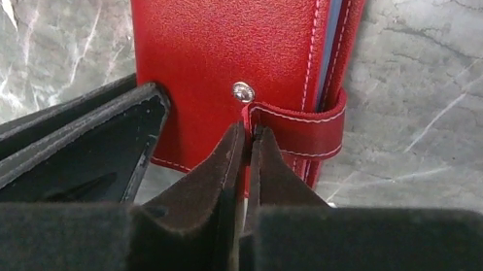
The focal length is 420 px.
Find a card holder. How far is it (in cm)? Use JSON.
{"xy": [247, 5], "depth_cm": 12.6}
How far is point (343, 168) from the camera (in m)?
0.17
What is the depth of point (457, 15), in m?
0.12
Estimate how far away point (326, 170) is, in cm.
17.1
